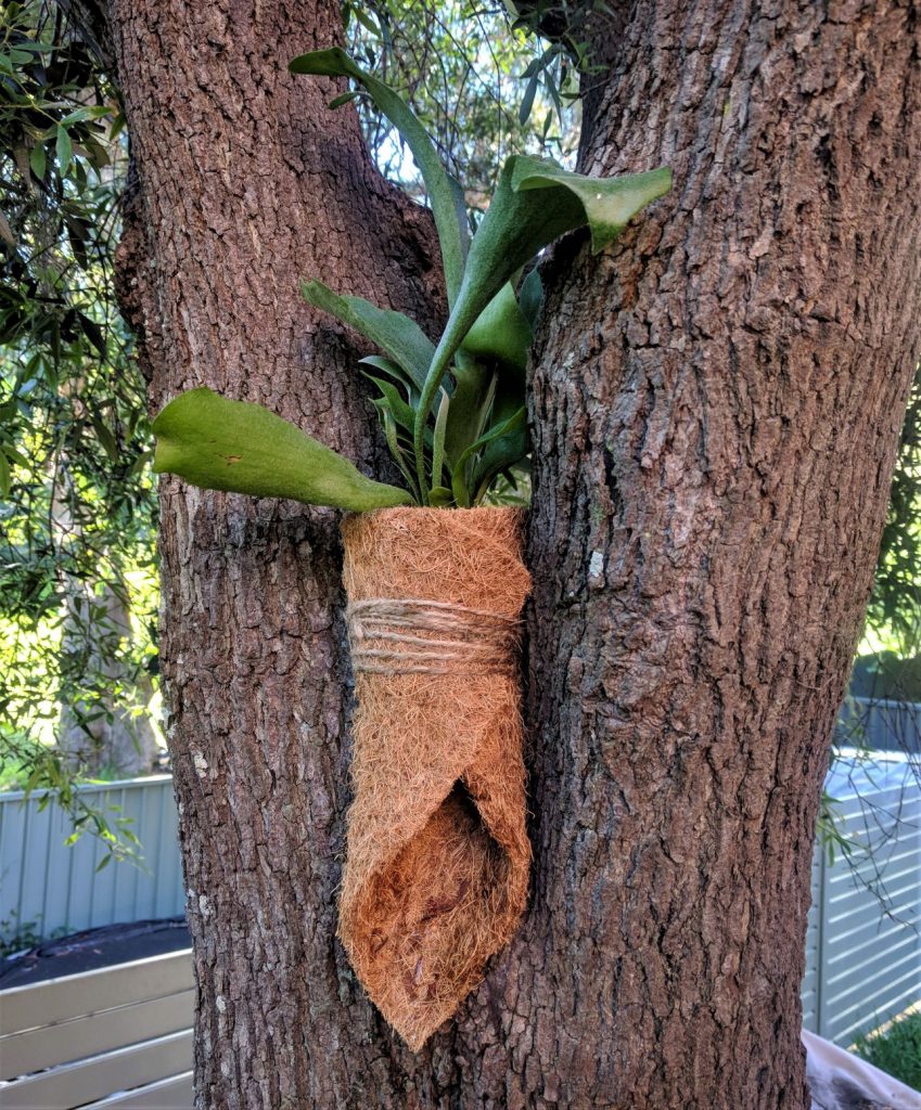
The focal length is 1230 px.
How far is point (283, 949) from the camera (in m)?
0.990
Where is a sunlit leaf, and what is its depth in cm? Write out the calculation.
Position in the image: (258, 455)
Edges: (153, 422), (409, 502)
Span in the image = √((409 − 153)² + (502 − 422)²) = 268 px
Actual span ≈ 19.6 cm
Depth = focal length × actual span / span in the image = 1230 × 19.6 / 268 = 90.0 cm
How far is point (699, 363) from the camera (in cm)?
88.8
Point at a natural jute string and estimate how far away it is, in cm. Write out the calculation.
Position in the image: (430, 637)
Edges: (350, 631), (514, 644)
Span in the image = √((514 − 350)² + (644 − 631)²) = 165 px
Actual span ≈ 12.9 cm
Depth = focal length × actual span / span in the image = 1230 × 12.9 / 165 = 96.2 cm
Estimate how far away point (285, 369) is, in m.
1.062
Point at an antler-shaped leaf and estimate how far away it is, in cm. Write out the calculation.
Position in the image: (525, 233)
Edges: (414, 449), (659, 169)
Span in the image = √((659 − 414)² + (449 − 169)²) = 372 px
Actual span ≈ 27.6 cm
Depth = focal length × actual span / span in the image = 1230 × 27.6 / 372 = 91.3 cm
